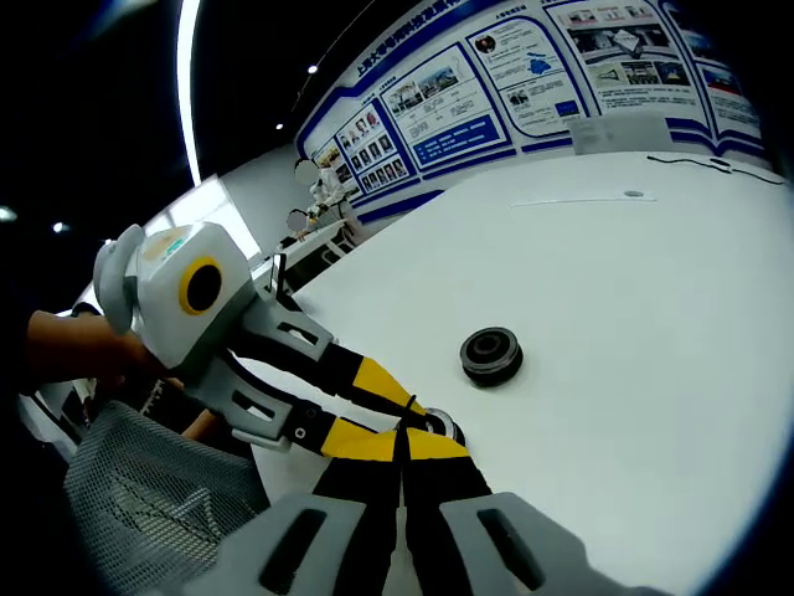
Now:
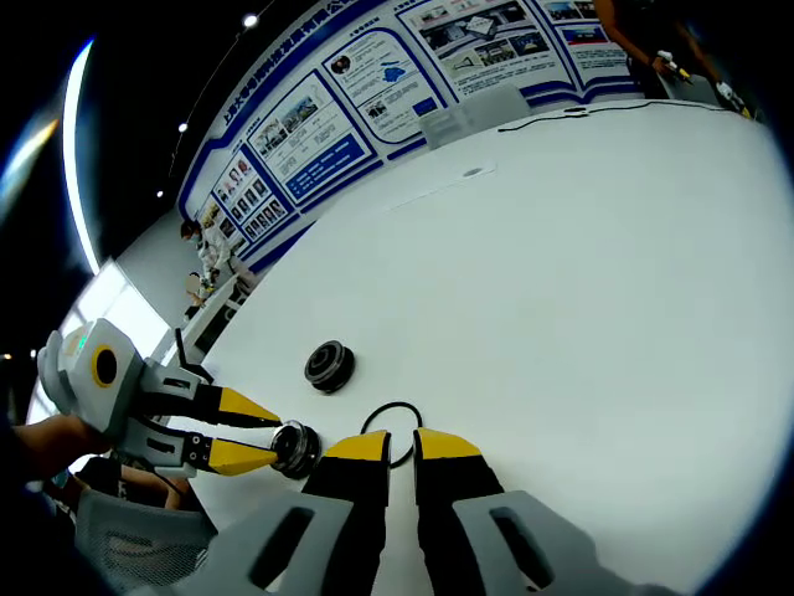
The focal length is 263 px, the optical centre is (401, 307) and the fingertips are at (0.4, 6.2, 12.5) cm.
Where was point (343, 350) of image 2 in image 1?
[516, 345]
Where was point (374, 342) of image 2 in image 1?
[544, 344]
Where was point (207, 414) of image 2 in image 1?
[333, 384]
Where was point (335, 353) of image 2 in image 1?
[509, 346]
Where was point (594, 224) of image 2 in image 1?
out of view
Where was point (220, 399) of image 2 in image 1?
[357, 370]
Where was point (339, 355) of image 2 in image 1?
[513, 350]
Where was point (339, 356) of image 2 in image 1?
[513, 352]
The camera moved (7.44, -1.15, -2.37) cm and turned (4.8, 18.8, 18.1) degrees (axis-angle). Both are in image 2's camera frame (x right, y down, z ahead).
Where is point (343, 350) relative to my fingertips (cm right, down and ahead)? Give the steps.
In image 1: (516, 345)
Lens distortion: too large to triangulate
Estimated depth ≈ 20.2 cm
Right of the camera ≈ -4.7 cm
Down from the camera ≈ 3.4 cm
From the fingertips = (right, down, depth) - fingertips = (-4.7, 3.4, 20.2) - (0.4, 6.2, 12.5) = (-5.1, -2.8, 7.7) cm
Is that point where the fingertips would close? no
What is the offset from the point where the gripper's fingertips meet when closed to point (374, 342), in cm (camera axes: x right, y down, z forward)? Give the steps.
In image 1: (544, 344)
Lens distortion: too large to triangulate
Estimated depth ≈ 21.7 cm
Right of the camera = (x - centre x) * depth / focal length = (374 - 401) * 21.7 / 263 = -2.2 cm
Down from the camera = (y - centre y) * depth / focal length = (342 - 307) * 21.7 / 263 = 2.9 cm
From the fingertips = (right, down, depth) - fingertips = (-2.2, 2.9, 21.7) - (0.4, 6.2, 12.5) = (-2.6, -3.3, 9.2) cm
Is that point where the fingertips would close? no
